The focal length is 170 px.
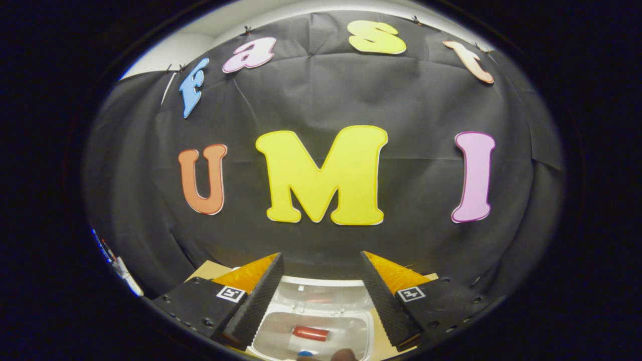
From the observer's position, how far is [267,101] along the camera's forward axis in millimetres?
375

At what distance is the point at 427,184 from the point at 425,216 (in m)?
0.102

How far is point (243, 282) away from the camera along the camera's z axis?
0.081 metres

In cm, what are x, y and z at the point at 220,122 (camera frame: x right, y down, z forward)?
(-33.7, -23.9, 41.4)

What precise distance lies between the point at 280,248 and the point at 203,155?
1.499 feet

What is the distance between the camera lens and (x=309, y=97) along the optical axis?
1.172ft

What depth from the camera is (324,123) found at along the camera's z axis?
1.201 feet

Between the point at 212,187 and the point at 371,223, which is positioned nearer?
the point at 371,223

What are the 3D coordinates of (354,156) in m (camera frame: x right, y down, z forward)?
(0.076, -0.080, 0.371)

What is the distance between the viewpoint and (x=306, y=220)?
1.410 ft

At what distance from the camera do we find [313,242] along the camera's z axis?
44.3cm

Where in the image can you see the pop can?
(311, 333)

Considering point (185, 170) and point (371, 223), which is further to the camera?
point (185, 170)

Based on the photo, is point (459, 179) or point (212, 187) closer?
point (459, 179)

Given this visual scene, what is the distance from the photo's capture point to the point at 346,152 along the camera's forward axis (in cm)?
37.2

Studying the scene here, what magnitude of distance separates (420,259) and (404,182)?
31.1cm

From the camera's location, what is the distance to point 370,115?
345 mm

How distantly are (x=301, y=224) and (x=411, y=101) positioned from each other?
490mm
